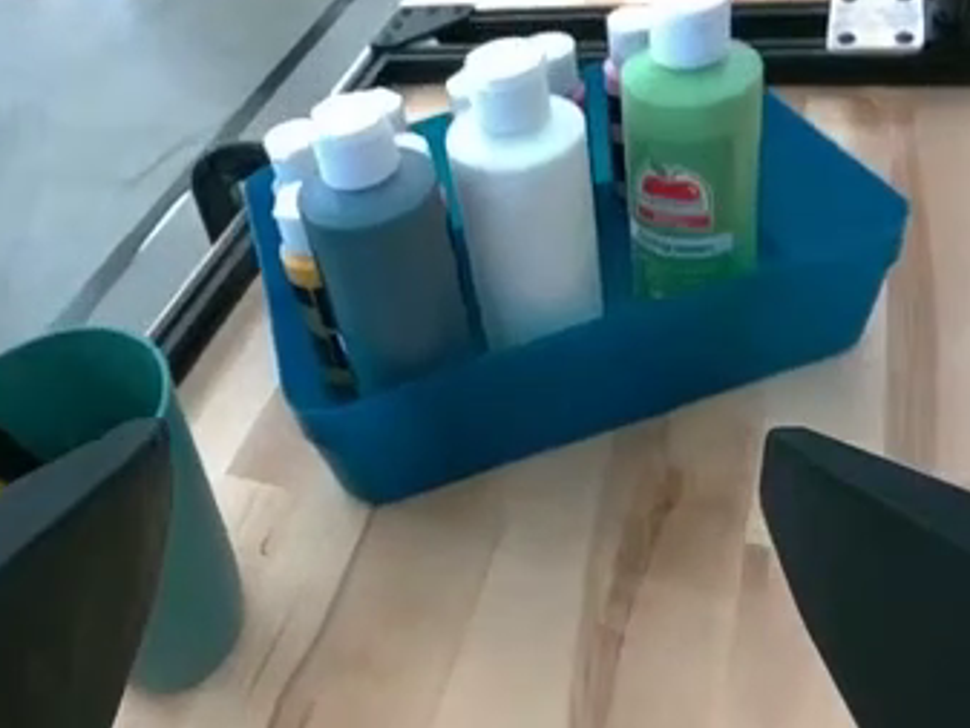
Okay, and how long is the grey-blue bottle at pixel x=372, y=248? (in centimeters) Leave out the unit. 10.5
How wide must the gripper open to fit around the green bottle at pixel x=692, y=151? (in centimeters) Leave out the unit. 4.7
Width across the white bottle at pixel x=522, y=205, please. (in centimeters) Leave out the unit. 4.7
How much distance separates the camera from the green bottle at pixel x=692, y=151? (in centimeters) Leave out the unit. 32.9
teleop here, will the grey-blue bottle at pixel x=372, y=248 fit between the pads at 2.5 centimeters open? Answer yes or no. No
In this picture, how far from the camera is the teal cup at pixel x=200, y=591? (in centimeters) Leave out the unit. 31.9
